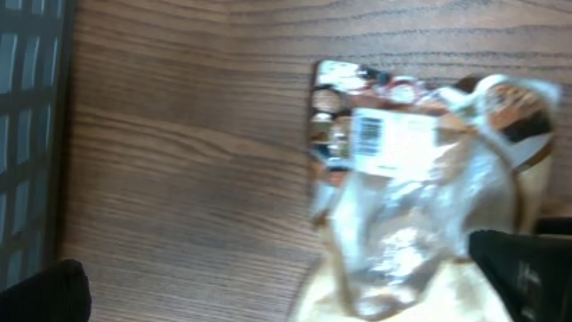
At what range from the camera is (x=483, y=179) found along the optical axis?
287mm

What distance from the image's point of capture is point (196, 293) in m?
0.329

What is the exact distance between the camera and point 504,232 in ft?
0.958

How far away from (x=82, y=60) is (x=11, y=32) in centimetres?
8.6

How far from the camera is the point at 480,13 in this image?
28.1 cm

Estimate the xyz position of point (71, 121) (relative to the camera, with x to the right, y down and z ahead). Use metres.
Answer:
(-0.140, -0.026, 0.306)

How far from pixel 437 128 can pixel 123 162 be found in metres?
0.209

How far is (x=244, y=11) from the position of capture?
0.287 metres

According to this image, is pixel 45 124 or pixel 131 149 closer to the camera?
pixel 45 124

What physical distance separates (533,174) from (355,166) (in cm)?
11.9

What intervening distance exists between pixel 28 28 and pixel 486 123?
26.6cm

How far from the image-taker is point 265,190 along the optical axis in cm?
31.1

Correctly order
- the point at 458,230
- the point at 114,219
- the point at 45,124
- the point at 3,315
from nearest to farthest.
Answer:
the point at 3,315 → the point at 45,124 → the point at 458,230 → the point at 114,219

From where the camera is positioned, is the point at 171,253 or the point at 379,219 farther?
the point at 171,253

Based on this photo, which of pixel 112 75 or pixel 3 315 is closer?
pixel 3 315

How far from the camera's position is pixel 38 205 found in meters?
0.280

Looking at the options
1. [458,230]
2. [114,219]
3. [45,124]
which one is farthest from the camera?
[114,219]

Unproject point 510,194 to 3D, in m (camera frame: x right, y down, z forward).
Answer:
(0.148, 0.022, 0.288)

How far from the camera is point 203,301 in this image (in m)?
0.330

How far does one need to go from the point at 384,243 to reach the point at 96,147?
202 mm

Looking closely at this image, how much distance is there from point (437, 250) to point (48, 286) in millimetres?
261

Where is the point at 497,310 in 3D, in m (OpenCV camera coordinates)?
(0.147, 0.103, 0.310)

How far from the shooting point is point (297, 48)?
0.290 meters
